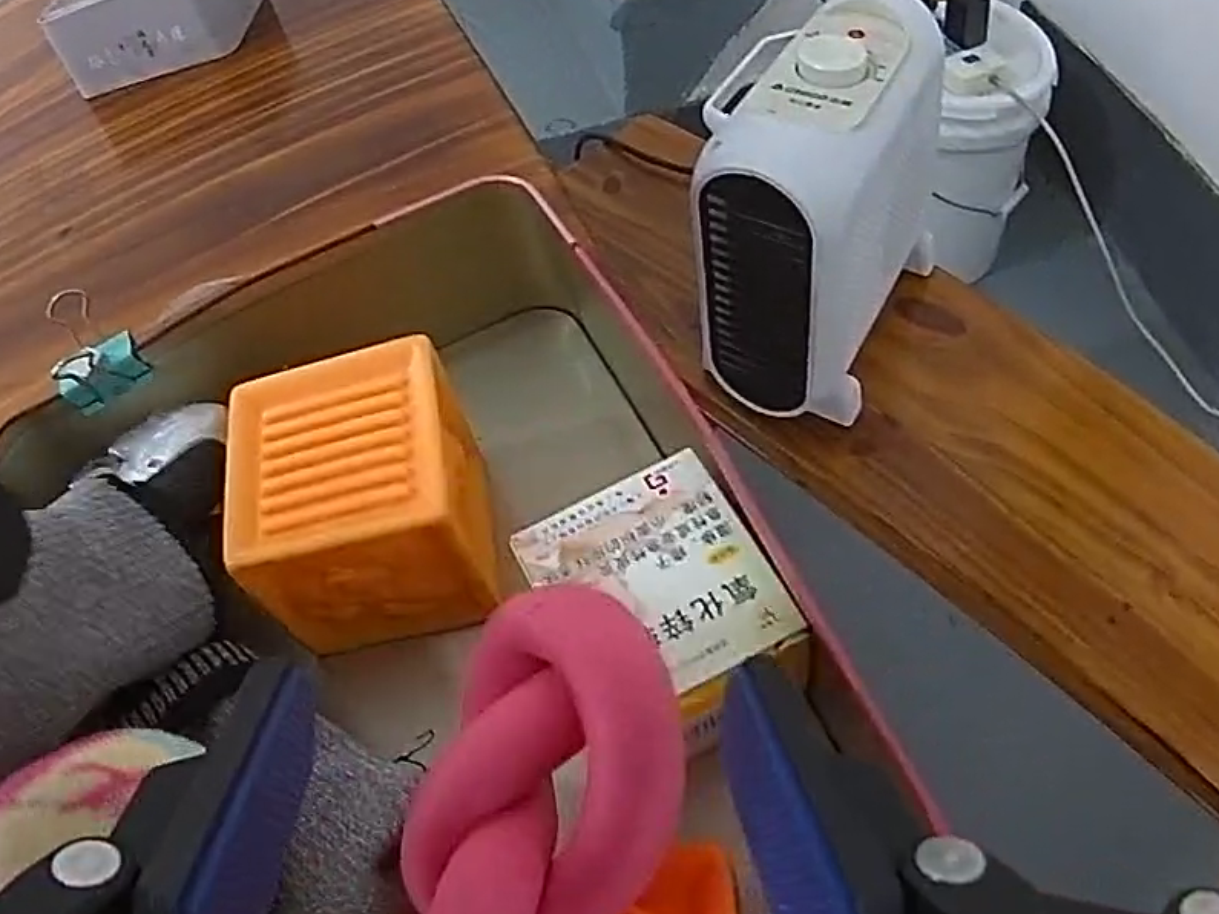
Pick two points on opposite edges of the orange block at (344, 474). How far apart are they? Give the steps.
True size ≈ 7.1 cm
Edges: (320, 362), (382, 642)
Size in the image = √((382 - 320)² + (642 - 362)²) = 287 px
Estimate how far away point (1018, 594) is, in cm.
51.2
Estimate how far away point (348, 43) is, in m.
0.438
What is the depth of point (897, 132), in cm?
48.3
